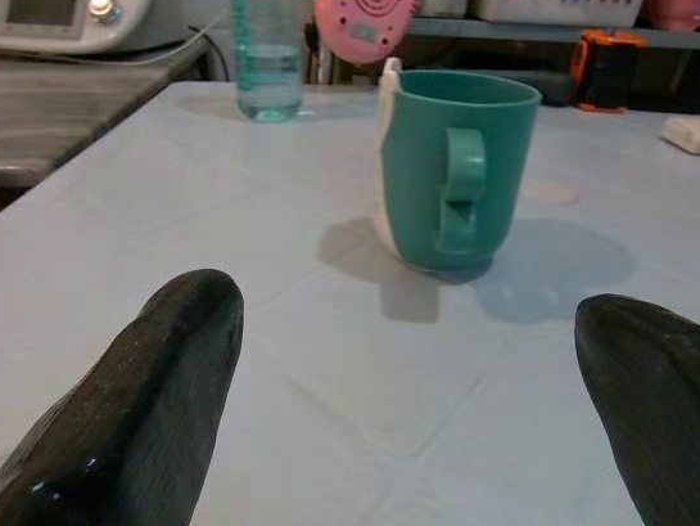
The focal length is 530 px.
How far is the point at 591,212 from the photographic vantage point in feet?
1.193

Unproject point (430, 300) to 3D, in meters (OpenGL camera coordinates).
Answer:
(0.042, -0.019, -0.265)

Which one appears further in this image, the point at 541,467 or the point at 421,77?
the point at 421,77

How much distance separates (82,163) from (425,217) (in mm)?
303

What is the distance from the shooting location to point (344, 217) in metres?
0.343

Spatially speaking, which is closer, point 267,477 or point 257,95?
point 267,477

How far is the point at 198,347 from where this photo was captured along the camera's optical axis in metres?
0.077

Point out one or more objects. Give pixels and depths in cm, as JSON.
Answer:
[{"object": "sturdy mug", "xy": [450, 169], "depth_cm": 22.3}]

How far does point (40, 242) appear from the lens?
306mm

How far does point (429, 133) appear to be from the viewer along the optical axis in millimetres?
233

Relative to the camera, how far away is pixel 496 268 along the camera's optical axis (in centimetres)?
29.3

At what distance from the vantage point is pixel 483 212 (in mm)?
251

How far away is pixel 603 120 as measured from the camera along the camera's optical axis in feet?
1.937

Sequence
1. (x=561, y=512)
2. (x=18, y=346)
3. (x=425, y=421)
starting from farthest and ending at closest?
(x=18, y=346) → (x=425, y=421) → (x=561, y=512)

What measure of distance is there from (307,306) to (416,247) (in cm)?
6.2

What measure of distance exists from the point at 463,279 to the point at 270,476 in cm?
15.3

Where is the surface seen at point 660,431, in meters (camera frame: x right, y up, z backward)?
(0.044, -0.024, -0.071)

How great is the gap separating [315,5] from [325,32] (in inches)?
1.19
